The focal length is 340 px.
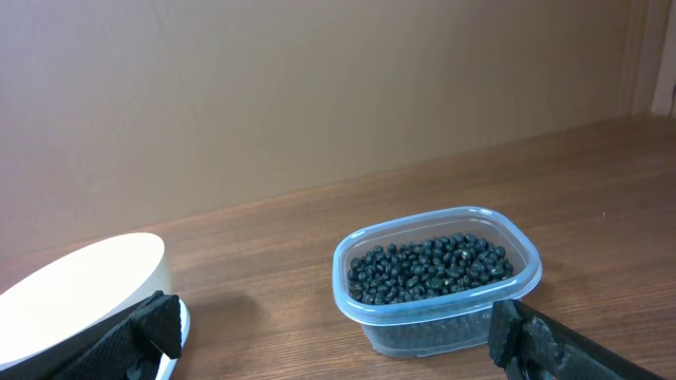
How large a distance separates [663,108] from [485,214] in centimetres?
51.3

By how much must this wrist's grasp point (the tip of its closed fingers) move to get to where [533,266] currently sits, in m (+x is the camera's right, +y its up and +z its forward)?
(0.145, -0.021, 0.152)

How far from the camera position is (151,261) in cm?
36.8

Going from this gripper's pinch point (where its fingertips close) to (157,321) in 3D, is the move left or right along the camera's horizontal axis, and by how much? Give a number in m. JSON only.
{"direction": "left", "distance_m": 0.045}

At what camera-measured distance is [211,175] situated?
0.625 metres

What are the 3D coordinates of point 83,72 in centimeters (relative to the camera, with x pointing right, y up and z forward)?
(-39.8, 18.6, 53.9)

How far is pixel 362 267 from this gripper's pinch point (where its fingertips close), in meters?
0.231

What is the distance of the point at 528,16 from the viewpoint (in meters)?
0.520

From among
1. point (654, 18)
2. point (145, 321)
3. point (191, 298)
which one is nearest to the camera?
point (145, 321)

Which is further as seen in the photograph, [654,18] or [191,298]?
[654,18]

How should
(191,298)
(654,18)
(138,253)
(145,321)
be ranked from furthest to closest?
1. (654,18)
2. (191,298)
3. (138,253)
4. (145,321)

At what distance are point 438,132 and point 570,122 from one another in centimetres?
23.6

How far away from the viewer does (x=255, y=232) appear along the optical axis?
54.1 centimetres

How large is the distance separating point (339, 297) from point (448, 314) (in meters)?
0.081

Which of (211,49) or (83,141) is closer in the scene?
(211,49)

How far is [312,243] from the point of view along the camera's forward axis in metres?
0.478

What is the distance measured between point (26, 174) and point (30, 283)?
38.2 cm

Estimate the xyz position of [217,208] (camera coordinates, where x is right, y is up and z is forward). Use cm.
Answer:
(-22.5, -3.7, 65.7)

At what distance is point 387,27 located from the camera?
0.521 meters

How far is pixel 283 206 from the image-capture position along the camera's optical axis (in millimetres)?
604

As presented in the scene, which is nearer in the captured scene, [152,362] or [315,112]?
[152,362]

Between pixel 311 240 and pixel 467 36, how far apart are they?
0.395 m

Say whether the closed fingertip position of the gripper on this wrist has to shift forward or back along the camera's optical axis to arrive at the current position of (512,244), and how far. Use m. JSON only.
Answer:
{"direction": "forward", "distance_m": 0.193}

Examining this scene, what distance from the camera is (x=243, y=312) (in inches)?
15.06

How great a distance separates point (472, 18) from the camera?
1.702 ft

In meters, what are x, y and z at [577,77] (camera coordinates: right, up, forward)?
(0.404, 0.186, 0.564)

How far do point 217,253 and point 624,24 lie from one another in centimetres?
72.2
